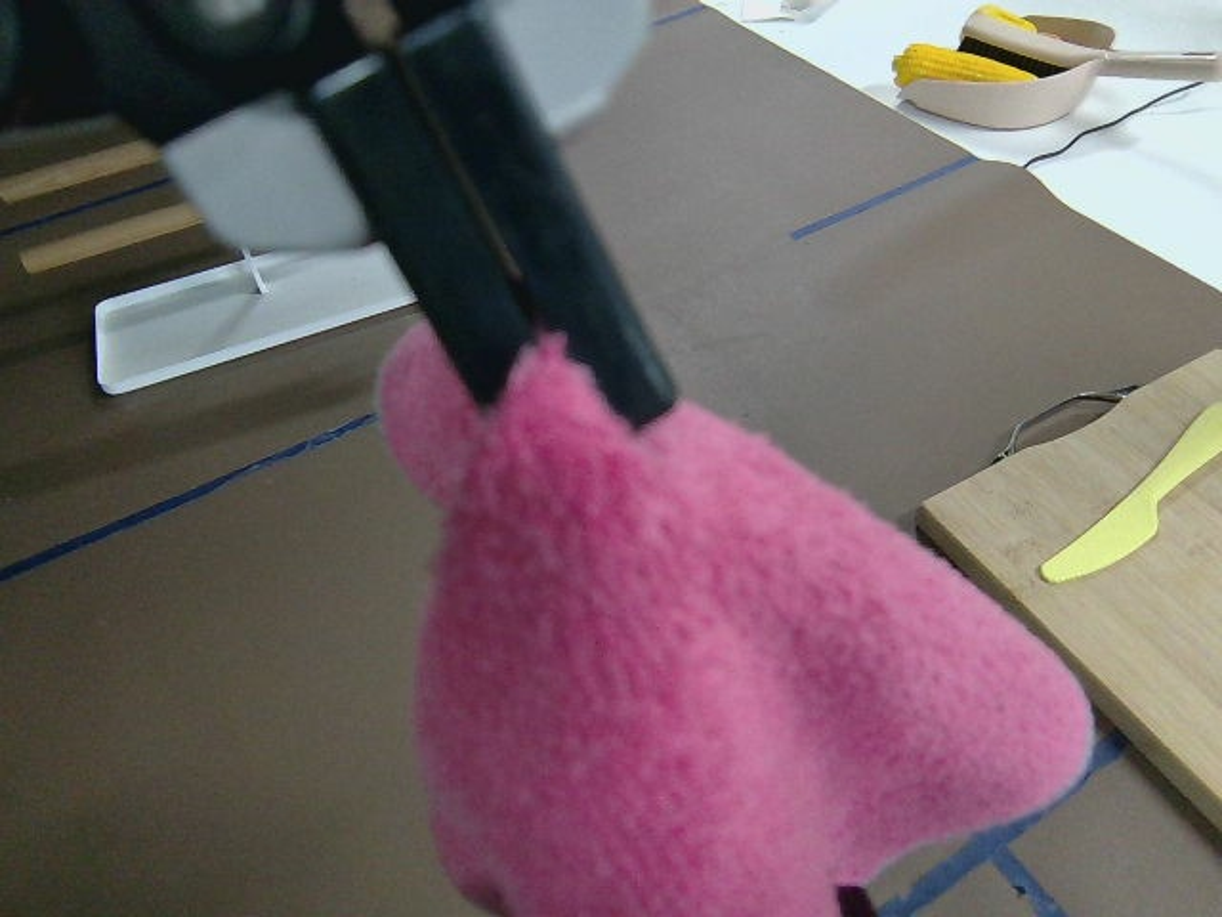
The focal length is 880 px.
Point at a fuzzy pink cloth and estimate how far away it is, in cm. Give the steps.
Position in the image: (707, 692)
Opposite edges: (428, 620), (1011, 620)
Size in the image = 1011 - 428 = 583 px
Real size ≈ 7.7 cm
Depth = focal length × real size / size in the image = 880 × 7.7 / 583 = 11.6 cm
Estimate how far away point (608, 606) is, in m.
0.10
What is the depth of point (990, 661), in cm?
11.4
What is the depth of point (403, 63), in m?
0.08
